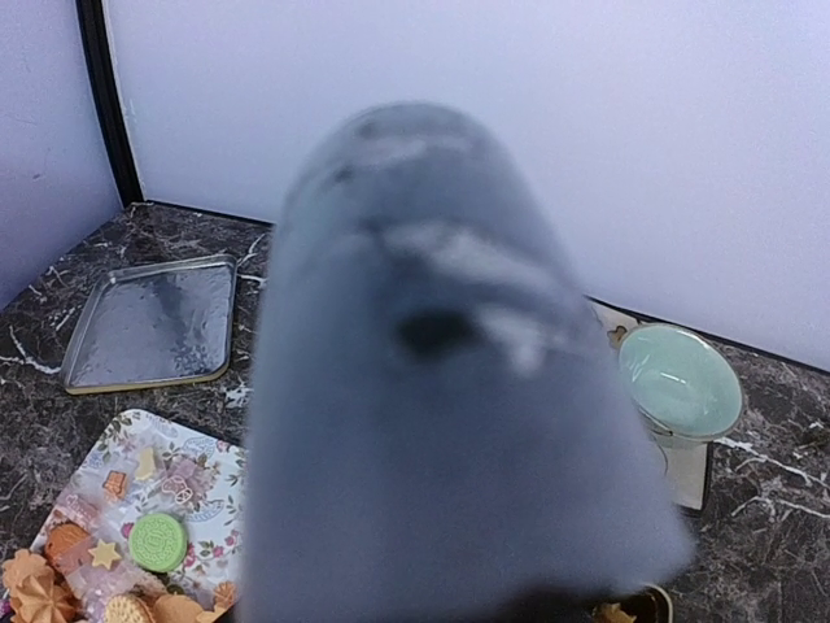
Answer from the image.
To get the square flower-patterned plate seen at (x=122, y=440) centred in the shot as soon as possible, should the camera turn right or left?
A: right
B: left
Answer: B
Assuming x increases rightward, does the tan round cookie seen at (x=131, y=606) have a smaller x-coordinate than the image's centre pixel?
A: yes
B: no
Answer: A
